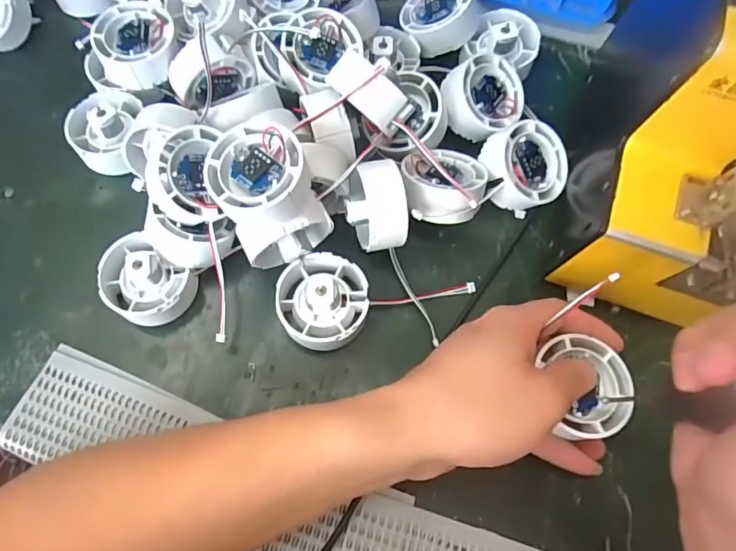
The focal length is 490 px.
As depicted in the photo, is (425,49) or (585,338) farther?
(425,49)

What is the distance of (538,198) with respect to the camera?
323 millimetres

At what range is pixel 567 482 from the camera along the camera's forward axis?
0.281 meters

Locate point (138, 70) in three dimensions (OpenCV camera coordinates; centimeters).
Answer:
(-14.9, -13.4, 30.9)

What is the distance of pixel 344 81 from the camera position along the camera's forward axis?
28.1 cm

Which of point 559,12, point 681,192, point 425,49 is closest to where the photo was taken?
point 681,192

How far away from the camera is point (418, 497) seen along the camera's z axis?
0.892 feet

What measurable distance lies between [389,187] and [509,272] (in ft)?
0.337

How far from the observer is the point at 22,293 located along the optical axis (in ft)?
0.955

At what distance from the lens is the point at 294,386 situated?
28.7 cm

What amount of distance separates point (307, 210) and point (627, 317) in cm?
20.9

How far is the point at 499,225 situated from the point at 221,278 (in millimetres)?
187

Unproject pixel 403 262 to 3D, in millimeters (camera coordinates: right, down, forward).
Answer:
(22, -9, 320)

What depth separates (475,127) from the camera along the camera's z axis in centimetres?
33.7

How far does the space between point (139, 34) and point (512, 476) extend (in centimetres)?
35.8

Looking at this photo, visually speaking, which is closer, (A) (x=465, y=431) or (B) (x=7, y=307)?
(A) (x=465, y=431)

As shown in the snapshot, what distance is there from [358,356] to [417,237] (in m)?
0.089

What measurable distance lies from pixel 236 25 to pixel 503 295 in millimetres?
254

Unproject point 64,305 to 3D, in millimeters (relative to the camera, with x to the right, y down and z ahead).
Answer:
(-191, 19, 296)

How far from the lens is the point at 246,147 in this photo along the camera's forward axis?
0.858 feet

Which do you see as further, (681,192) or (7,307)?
(7,307)

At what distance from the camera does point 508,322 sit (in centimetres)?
24.4

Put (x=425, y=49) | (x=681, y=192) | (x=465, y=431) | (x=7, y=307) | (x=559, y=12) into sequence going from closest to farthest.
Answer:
1. (x=465, y=431)
2. (x=681, y=192)
3. (x=7, y=307)
4. (x=425, y=49)
5. (x=559, y=12)
